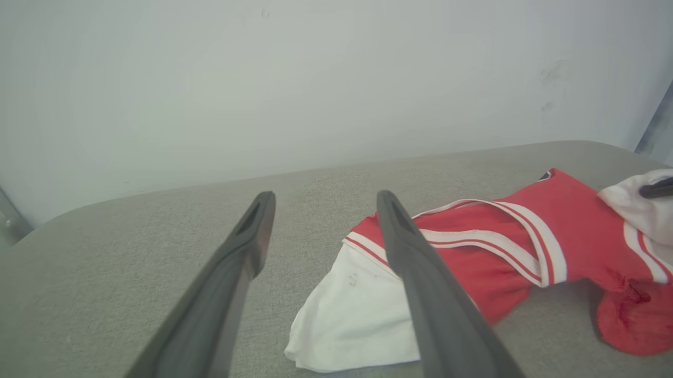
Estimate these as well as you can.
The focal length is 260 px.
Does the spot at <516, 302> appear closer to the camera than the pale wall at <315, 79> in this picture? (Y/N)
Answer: Y.
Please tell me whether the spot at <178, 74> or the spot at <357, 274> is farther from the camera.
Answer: The spot at <178, 74>.
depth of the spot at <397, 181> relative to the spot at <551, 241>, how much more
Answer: 0.183 m.
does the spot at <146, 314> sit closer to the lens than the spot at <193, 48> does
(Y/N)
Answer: Y.
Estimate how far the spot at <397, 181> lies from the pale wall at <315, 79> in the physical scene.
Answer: 0.309 m.
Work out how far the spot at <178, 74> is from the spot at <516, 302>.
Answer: 0.622 m.
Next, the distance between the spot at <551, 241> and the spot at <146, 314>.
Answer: 0.343 m.
